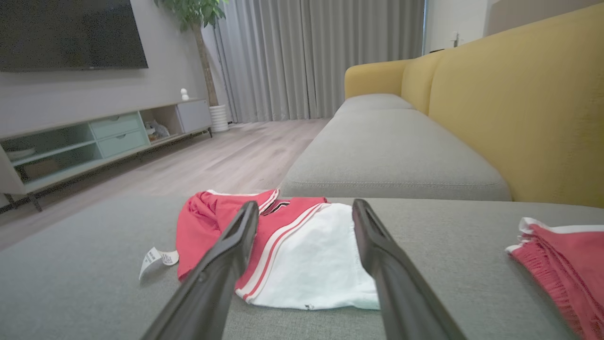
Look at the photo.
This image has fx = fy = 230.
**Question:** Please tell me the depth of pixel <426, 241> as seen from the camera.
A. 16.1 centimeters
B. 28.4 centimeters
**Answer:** B

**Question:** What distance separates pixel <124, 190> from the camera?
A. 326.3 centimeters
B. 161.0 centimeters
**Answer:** B

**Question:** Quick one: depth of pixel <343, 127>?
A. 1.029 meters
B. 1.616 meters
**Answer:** A

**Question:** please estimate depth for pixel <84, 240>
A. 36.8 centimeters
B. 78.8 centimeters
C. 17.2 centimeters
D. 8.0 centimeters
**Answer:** A

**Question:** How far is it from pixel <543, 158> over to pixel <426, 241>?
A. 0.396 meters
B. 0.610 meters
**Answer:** A

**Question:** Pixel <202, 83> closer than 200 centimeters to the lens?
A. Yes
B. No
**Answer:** B

